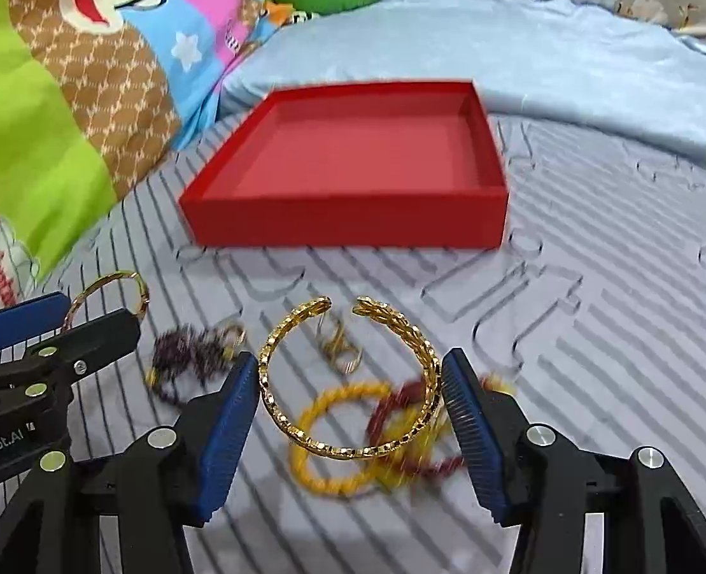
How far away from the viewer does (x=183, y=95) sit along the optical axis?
47.0 cm

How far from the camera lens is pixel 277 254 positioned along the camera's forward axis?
0.968 feet

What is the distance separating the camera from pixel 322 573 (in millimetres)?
147

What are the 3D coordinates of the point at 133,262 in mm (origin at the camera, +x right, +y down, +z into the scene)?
(-195, -20, 312)

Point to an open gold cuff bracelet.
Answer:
(286, 420)

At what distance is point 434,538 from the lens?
0.152 metres

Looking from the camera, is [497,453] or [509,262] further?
[509,262]

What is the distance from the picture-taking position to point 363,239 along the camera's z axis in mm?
277

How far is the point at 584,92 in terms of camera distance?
1.292 ft

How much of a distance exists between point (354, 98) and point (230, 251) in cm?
25.0

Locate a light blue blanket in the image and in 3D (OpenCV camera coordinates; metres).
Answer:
(604, 70), at (0.394, -0.329, 0.452)

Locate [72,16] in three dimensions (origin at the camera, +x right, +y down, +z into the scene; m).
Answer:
(-0.369, -0.345, 0.324)

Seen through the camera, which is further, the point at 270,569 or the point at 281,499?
the point at 281,499

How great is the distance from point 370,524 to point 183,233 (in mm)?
282

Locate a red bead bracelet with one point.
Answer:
[400,401]

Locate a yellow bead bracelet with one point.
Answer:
(317, 464)

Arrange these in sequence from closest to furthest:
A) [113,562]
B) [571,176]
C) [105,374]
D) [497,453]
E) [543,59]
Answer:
[497,453] < [113,562] < [105,374] < [571,176] < [543,59]

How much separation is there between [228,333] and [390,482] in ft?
0.460

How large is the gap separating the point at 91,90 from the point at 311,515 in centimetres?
49.3

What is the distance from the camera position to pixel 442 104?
16.32 inches

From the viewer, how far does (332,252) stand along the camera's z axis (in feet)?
0.946

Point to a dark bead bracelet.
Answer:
(184, 351)
